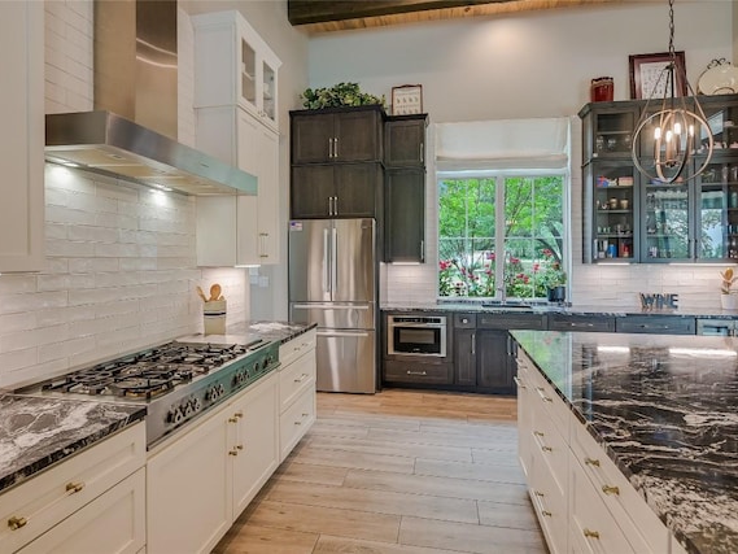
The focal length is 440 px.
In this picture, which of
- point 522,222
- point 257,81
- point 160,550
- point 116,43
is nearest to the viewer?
point 160,550

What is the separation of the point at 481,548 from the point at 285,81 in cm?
452

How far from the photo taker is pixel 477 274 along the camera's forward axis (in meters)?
5.28

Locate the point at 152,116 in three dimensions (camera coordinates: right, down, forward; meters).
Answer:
(-1.17, -0.87, 2.35)

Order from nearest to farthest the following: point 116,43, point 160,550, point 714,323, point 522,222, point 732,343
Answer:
point 160,550
point 116,43
point 732,343
point 714,323
point 522,222

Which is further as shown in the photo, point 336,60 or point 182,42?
point 336,60

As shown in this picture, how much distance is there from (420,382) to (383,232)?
169cm

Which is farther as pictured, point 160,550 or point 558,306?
point 558,306

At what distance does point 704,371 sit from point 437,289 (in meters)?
3.37

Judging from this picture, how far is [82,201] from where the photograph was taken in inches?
80.0

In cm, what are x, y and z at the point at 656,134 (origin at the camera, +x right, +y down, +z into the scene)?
(154, -76, 237)

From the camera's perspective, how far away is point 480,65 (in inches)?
202

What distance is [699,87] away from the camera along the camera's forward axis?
15.1 feet

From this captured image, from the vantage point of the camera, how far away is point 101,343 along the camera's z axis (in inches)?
85.0

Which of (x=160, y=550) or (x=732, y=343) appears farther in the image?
(x=732, y=343)

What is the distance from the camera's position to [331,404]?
4.32 meters

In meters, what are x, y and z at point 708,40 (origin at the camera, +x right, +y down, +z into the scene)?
(3.59, -2.49, 4.69)

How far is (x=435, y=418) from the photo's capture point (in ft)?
12.9

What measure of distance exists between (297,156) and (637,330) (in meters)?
3.89

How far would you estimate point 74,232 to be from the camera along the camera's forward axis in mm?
1992

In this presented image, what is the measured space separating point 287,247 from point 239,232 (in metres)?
1.80

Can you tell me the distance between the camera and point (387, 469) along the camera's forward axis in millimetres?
2958

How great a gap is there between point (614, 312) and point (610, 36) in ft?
9.96
